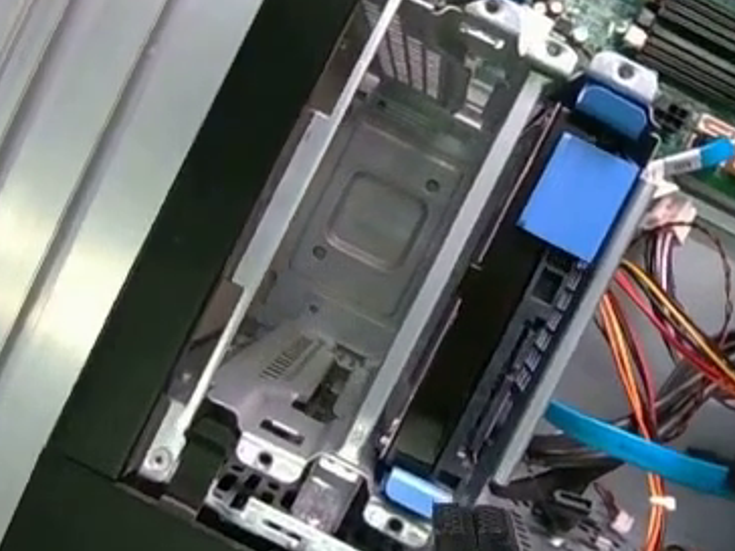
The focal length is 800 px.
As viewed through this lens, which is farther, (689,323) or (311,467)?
(689,323)

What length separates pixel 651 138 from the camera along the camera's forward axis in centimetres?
19.9

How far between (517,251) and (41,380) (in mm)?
261

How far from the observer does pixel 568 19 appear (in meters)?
0.323

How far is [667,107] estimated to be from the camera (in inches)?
12.38

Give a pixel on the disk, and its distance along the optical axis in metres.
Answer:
(580, 194), 0.191 metres

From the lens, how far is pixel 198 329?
18.7 cm

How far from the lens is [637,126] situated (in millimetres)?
184

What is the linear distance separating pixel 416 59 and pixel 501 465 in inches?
5.43

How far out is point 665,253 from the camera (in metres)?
0.317

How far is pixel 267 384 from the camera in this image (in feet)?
0.778

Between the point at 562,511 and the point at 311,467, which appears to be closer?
the point at 311,467

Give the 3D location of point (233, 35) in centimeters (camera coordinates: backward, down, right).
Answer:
(-35.5, -10.7, -6.0)

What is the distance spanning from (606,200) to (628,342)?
0.337 feet

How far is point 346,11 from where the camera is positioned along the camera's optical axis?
0.178 meters

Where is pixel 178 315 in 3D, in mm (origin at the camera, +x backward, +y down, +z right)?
(-185, 9, -43)

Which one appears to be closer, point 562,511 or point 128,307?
point 128,307

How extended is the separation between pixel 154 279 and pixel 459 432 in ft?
0.272
